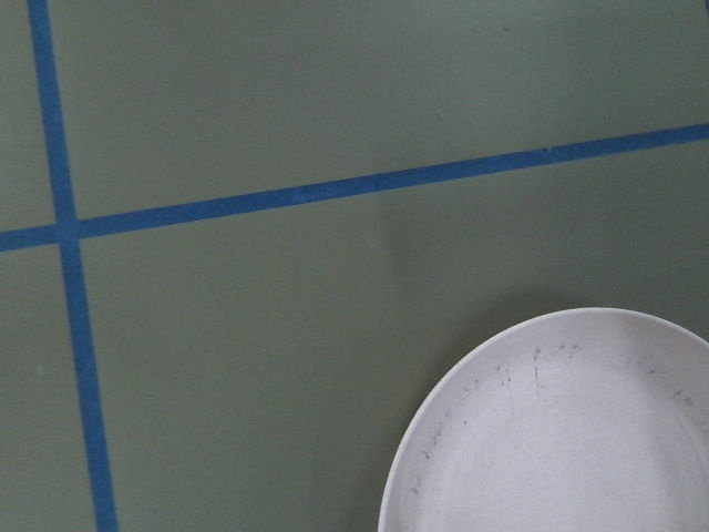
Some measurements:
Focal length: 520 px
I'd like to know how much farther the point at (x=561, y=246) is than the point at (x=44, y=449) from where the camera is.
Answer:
Looks like 0.045 m.
